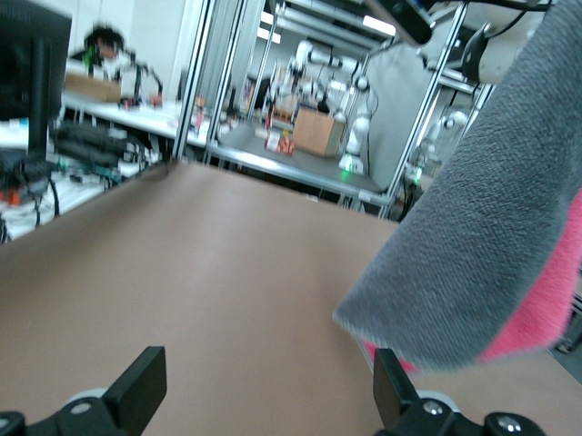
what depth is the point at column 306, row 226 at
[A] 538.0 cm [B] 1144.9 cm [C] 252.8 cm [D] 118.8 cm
[D]
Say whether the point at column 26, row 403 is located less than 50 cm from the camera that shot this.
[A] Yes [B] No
[A]
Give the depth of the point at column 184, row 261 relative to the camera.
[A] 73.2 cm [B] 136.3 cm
[A]
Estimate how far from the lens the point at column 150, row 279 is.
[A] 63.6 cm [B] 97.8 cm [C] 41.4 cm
[A]
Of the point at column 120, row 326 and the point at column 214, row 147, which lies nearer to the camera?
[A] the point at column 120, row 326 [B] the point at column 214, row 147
[A]
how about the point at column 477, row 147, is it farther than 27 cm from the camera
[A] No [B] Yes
[A]
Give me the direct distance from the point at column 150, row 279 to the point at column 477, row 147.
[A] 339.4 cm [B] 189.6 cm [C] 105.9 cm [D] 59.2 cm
[D]
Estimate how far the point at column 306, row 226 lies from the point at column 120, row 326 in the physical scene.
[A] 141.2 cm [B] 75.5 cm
[B]
